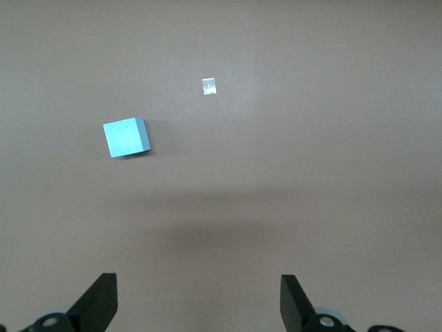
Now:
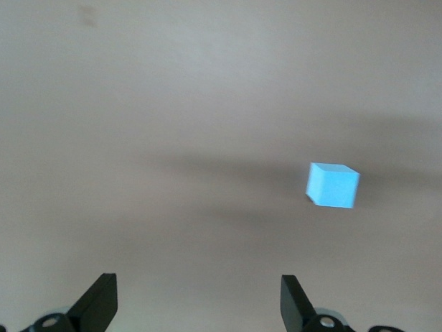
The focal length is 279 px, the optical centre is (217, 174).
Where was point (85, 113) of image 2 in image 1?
[215, 164]
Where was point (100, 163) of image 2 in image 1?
[231, 205]
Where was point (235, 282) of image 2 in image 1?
[363, 298]
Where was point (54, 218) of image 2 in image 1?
[190, 263]
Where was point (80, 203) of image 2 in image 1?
[214, 245]
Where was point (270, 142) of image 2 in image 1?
[380, 163]
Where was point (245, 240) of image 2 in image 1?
[367, 255]
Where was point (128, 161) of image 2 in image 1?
[256, 199]
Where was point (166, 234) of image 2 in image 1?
[295, 261]
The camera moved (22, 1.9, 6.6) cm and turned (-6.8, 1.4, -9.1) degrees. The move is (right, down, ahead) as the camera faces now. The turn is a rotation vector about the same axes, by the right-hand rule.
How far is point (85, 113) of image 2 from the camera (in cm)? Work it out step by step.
Match in image 1: (215, 164)
Lens distortion: small
Corrected for the turn = (215, 164) rotated by (6.8, -1.4, 9.1) degrees = (212, 130)
Disparity in x = 212 - 85 = 127 px
Pixels from centre = 212 - 217 = -5 px
Depth = (focal length · move right - pixels from centre · move ahead) / disparity = (279 · 22 - (-5) · 6.6) / 127 = (6138 - (-33)) / 127 = 6171 / 127 = 48.6 cm
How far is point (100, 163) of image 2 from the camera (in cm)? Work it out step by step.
Match in image 1: (231, 205)
Lens distortion: small
Corrected for the turn = (231, 205) rotated by (6.8, -1.4, 9.1) degrees = (222, 173)
Disparity in x = 222 - 100 = 122 px
Pixels from centre = 222 - 217 = 5 px
Depth = (focal length · move right - pixels from centre · move ahead) / disparity = (279 · 22 - 5 · 6.6) / 122 = (6138 - 33) / 122 = 6105 / 122 = 50.0 cm
